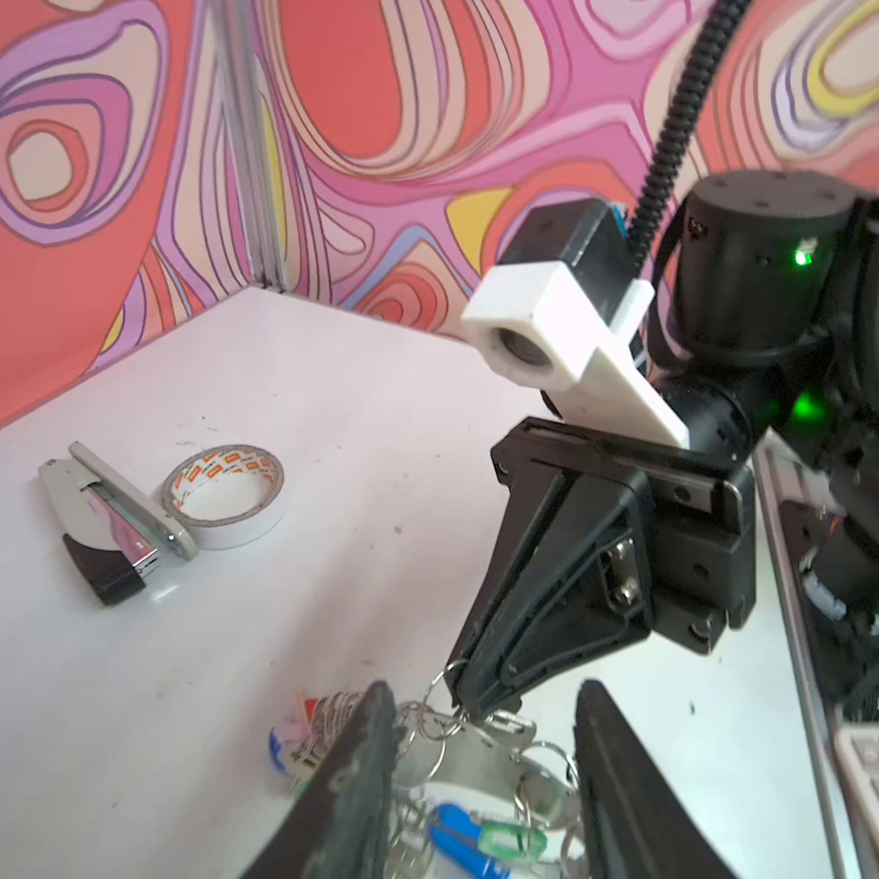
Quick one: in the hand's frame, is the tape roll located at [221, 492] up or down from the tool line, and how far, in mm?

down 147

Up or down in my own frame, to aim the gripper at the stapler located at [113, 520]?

down

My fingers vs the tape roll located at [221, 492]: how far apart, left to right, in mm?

left 226

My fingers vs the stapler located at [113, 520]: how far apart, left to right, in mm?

left 272

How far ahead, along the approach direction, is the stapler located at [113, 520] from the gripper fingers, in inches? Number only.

9.4

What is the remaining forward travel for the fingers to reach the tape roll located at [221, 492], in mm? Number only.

300

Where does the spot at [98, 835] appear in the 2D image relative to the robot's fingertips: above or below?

below

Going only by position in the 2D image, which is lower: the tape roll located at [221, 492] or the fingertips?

the fingertips

